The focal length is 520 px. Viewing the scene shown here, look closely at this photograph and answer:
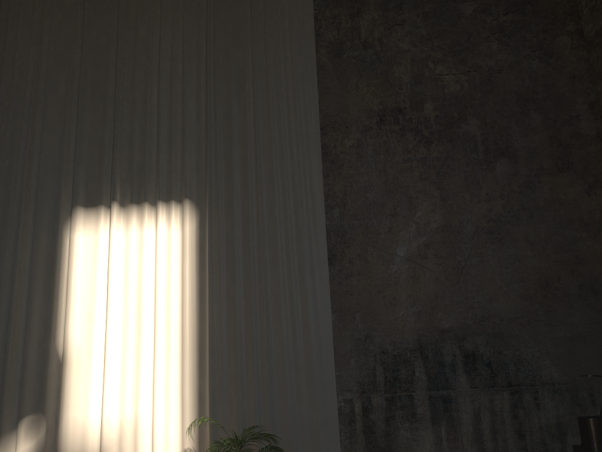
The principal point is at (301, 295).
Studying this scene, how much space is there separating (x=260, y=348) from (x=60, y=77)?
17.2 feet

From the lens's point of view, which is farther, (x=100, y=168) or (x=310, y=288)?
(x=100, y=168)

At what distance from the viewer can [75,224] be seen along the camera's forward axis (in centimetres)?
726

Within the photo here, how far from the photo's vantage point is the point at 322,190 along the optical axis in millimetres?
7170

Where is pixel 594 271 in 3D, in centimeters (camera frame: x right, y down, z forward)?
(385, -33, 678)

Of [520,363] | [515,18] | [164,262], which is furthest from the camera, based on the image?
[515,18]

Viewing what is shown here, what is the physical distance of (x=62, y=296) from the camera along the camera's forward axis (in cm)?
712

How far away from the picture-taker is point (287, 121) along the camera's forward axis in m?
7.46

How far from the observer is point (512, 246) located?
6.93 m

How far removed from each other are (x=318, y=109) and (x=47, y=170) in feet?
13.3

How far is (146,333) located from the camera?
22.6ft

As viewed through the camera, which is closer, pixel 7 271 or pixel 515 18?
pixel 7 271

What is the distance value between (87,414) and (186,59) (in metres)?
5.30

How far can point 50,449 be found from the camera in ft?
21.8

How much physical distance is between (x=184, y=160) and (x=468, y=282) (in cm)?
428

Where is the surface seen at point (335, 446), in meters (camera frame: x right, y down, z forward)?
(0.43, 1.86, 6.39)

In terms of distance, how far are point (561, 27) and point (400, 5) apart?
7.85ft

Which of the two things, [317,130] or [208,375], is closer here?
[208,375]

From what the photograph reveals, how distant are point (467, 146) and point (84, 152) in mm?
5511

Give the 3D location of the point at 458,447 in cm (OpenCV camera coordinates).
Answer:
(196, 188, 640)

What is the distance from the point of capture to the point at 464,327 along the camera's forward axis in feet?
22.1

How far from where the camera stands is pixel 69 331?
6903 mm

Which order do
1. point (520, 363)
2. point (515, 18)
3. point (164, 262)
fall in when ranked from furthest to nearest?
point (515, 18) → point (164, 262) → point (520, 363)
